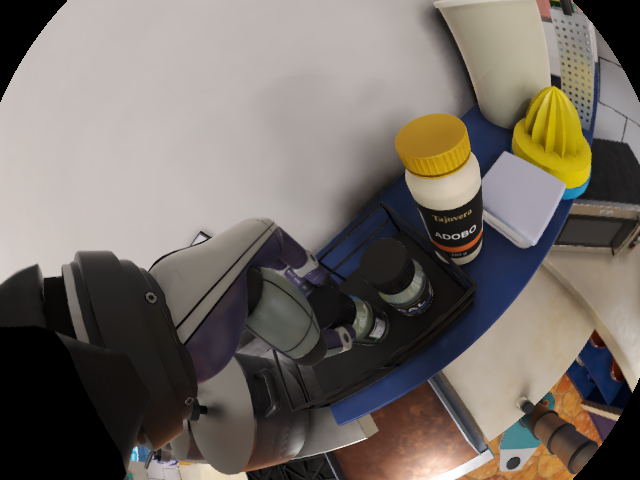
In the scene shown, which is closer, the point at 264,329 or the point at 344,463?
the point at 264,329

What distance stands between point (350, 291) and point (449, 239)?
0.477ft

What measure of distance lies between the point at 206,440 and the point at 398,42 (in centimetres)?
66.1

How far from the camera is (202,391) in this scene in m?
0.25

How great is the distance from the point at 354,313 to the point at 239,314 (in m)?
0.12

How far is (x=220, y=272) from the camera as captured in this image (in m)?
0.07

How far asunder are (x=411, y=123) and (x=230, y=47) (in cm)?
20.4

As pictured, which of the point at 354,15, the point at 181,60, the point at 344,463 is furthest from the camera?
the point at 344,463

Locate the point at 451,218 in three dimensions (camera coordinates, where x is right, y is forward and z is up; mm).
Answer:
(97, 133, 16)

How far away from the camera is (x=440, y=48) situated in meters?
0.20

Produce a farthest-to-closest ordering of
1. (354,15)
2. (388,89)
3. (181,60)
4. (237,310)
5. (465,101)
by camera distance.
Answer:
(465,101) → (388,89) → (354,15) → (181,60) → (237,310)

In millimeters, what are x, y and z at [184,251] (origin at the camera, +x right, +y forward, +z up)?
(-50, 66, -4)

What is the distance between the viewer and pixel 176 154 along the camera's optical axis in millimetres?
190

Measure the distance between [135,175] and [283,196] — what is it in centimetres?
20.2

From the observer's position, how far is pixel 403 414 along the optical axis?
517 mm

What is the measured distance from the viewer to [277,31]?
14.7cm

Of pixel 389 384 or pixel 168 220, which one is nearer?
pixel 389 384

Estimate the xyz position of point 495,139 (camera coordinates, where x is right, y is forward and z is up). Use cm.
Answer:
(27.4, 22.0, 15.7)

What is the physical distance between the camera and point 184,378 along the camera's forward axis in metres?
0.04

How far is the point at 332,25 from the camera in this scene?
157 millimetres

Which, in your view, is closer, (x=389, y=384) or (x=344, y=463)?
(x=389, y=384)

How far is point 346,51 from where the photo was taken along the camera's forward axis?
0.18 meters

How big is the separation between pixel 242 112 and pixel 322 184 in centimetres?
14.5
